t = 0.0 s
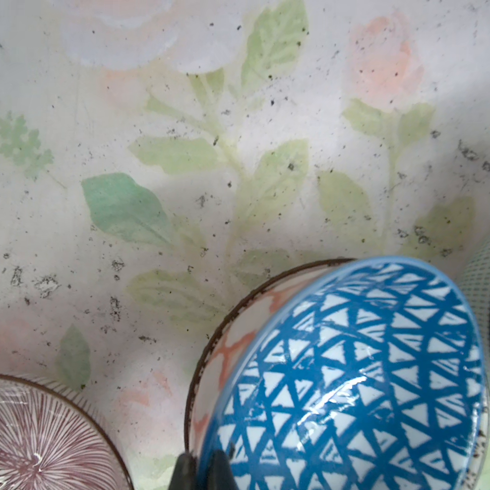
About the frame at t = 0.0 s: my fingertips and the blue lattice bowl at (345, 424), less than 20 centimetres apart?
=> Yes
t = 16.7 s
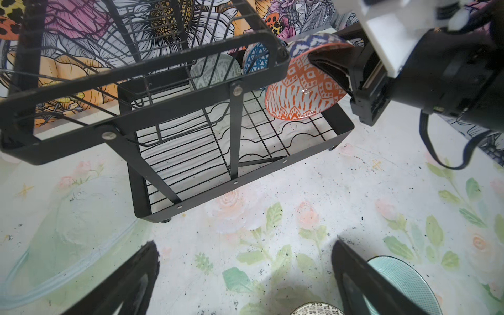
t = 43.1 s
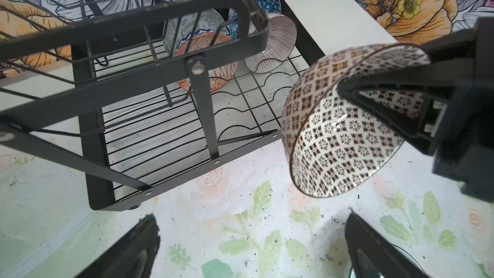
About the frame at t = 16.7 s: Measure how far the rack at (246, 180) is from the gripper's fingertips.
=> Approx. 22.0 centimetres
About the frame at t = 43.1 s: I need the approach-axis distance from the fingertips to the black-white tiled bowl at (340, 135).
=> Approx. 9.3 centimetres
